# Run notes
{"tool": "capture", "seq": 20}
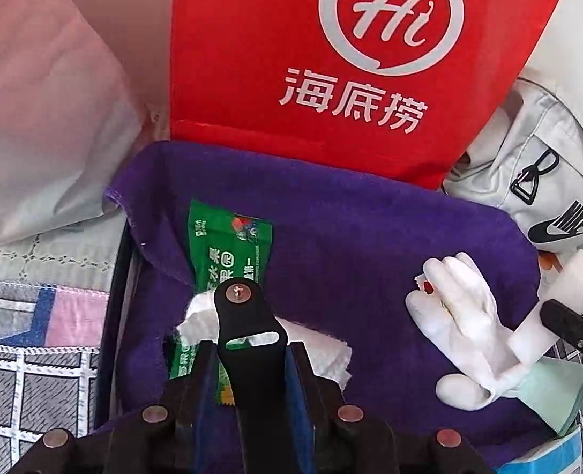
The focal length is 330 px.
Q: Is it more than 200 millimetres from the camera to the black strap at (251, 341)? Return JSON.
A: {"result": false}
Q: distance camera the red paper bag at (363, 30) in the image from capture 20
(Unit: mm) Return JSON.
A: {"result_mm": 152}
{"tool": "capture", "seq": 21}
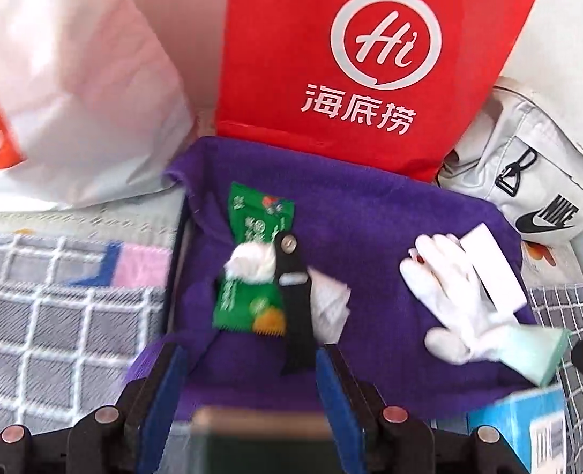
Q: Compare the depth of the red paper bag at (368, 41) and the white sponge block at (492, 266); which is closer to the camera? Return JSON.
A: {"result": "red paper bag"}
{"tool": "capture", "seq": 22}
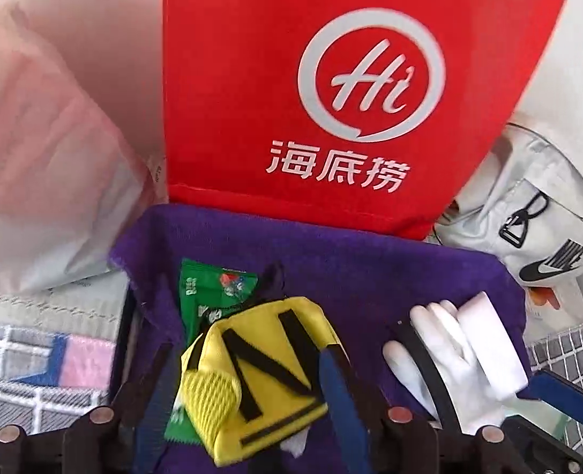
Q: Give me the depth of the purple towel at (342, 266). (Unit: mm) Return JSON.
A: {"result_mm": 262}
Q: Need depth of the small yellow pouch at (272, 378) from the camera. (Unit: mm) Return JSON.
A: {"result_mm": 170}
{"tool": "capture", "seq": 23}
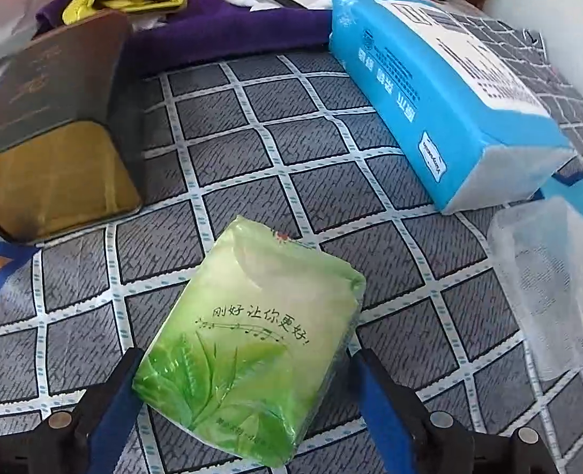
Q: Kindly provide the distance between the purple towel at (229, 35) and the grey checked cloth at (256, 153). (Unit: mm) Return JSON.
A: {"result_mm": 101}
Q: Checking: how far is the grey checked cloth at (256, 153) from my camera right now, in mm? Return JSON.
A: {"result_mm": 165}
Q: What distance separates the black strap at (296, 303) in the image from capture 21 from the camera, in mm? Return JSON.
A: {"result_mm": 211}
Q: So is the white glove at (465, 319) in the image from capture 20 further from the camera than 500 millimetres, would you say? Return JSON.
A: {"result": false}
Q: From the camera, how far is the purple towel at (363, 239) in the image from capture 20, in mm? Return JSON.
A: {"result_mm": 242}
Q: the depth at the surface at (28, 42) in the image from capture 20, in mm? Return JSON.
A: {"result_mm": 87}
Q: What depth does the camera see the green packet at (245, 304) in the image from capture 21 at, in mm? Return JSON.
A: {"result_mm": 211}
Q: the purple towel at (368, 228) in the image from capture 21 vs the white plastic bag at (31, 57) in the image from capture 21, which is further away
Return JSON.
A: {"result": "purple towel"}
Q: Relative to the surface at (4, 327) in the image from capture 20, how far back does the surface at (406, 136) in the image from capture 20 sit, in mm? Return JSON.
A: {"result_mm": 86}
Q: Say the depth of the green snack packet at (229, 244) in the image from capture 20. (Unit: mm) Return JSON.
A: {"result_mm": 201}
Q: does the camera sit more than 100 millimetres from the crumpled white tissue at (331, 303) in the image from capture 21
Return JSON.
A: {"result": true}
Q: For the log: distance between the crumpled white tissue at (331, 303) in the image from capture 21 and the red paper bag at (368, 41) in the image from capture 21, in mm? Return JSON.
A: {"result_mm": 189}
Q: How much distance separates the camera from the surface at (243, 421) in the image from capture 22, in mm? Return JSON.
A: {"result_mm": 147}
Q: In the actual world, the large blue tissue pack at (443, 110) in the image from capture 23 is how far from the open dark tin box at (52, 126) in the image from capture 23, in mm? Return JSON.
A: {"result_mm": 155}
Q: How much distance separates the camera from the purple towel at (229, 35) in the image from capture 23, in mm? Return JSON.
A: {"result_mm": 191}
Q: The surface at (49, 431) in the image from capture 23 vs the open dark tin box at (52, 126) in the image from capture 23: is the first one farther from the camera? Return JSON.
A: {"result": false}
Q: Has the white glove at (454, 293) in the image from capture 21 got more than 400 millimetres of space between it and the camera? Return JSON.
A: {"result": false}
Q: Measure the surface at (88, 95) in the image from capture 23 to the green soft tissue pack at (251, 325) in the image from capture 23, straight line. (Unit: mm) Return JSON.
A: {"result_mm": 101}
